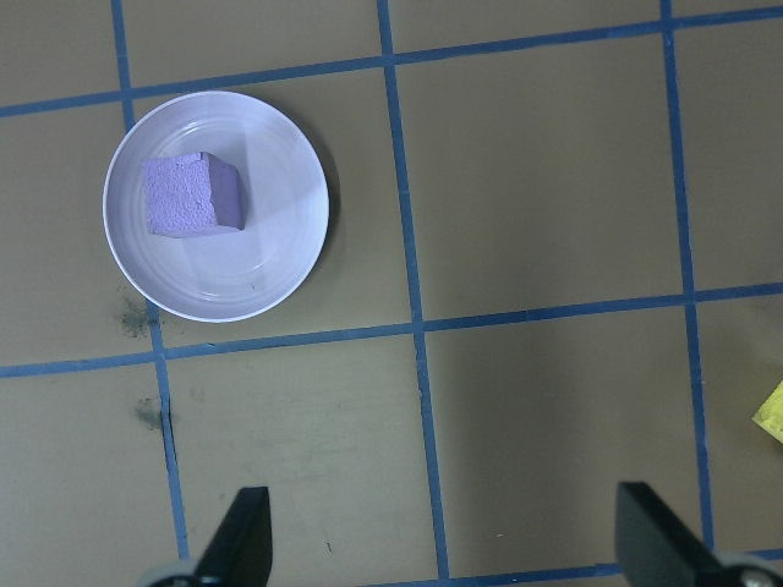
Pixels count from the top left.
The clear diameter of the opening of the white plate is 19 centimetres.
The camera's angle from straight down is 4°.
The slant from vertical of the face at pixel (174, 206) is 89°.
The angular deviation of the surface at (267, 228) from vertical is 88°.
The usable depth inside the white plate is 2 centimetres.
